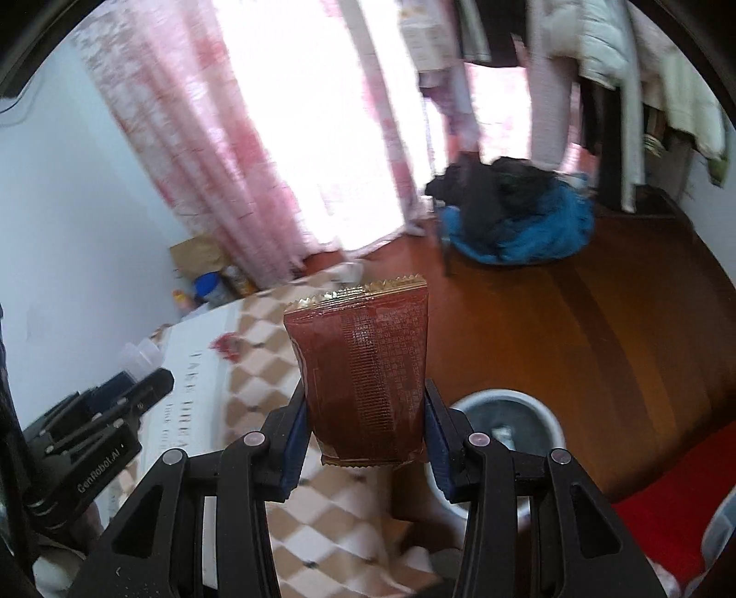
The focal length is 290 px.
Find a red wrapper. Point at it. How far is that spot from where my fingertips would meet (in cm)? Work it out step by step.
Where the fingertips would meet: pixel (368, 390), depth ≈ 12.9 cm
Red wrapper: pixel (359, 343), depth ≈ 10.1 cm
Ahead = object depth - fingertip depth = 10.1 - 12.9 = -2.8 cm
Right of the fingertips ≈ -0.4 cm
Down from the fingertips ≈ -2.5 cm
Total distance = √(ahead² + right² + down²) = √((-2.8)² + (-0.4)² + (-2.5)²) = 3.8 cm
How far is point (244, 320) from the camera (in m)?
0.53
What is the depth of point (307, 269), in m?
1.25
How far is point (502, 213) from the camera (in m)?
0.78
